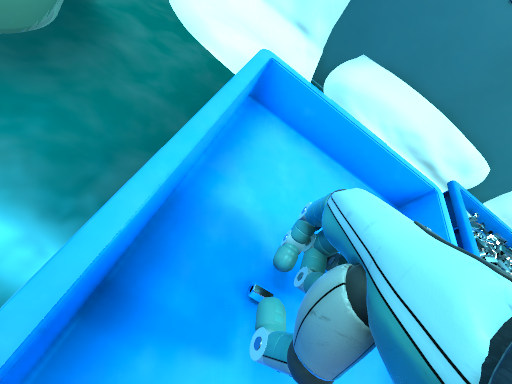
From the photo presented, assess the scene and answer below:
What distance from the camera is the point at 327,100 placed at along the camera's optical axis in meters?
0.289

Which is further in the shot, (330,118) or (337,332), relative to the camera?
(330,118)

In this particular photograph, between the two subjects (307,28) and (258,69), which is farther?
(307,28)

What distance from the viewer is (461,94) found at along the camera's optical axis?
38.9cm

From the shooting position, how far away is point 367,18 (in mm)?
362

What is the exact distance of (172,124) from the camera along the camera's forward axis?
234 millimetres

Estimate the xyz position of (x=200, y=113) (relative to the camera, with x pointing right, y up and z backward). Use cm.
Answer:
(-3.8, 5.4, -17.2)

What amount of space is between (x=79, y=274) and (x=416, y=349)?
11.2cm

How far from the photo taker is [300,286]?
0.512ft

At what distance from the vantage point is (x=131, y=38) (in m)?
0.266

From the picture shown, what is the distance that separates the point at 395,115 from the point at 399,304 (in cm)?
41.7

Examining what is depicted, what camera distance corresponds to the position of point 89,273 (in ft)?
0.327

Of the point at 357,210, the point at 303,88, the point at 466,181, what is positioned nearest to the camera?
the point at 357,210

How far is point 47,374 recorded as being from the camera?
0.381ft

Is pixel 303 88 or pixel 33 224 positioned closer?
pixel 33 224

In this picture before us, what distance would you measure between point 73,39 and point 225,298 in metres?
0.261

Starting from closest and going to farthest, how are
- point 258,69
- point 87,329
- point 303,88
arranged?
point 87,329 < point 258,69 < point 303,88

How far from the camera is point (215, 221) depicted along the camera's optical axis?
7.91 inches

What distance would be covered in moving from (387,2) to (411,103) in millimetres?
148

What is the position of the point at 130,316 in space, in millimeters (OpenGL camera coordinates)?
(-71, -71, -142)

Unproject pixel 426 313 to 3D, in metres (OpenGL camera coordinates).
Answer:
(0.043, -0.031, -0.064)

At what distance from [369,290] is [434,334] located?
0.022 meters

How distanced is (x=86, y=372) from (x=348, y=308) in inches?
5.10
